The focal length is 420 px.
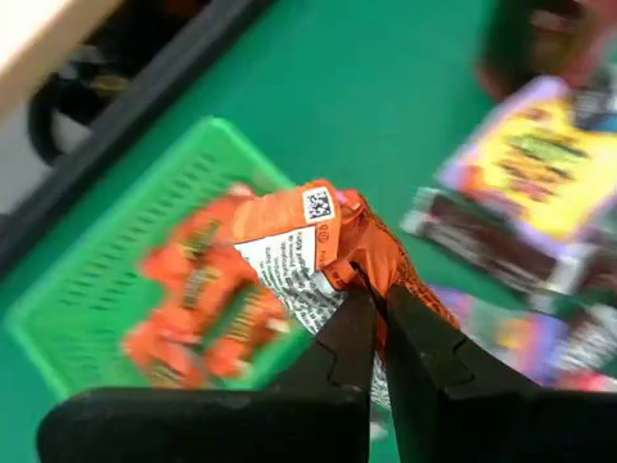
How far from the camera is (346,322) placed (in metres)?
0.081

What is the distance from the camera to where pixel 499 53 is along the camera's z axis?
0.214m

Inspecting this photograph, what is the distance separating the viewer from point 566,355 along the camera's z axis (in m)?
0.206

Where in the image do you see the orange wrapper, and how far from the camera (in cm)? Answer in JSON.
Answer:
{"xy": [357, 273], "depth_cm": 9.8}

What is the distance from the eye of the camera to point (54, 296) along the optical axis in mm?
221

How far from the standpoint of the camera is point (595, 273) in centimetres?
20.3

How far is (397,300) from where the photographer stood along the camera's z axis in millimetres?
93

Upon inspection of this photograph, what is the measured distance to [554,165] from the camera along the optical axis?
20.4 centimetres

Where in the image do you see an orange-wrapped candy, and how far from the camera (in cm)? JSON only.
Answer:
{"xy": [315, 251], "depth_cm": 9.6}

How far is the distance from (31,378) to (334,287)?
0.877 feet

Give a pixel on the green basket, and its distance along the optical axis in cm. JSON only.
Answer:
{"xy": [149, 315], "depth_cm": 25.3}

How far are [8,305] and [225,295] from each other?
0.168 metres

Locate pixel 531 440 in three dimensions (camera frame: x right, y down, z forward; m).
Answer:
(0.020, 0.018, 0.036)

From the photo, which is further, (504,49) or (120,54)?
(120,54)

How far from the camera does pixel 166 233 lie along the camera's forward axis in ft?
0.811

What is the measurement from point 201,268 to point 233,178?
0.058 m

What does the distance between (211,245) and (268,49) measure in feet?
0.478

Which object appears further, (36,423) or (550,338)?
(36,423)

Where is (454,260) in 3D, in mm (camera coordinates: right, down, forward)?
(84, 17, 237)

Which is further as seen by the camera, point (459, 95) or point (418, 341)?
point (459, 95)
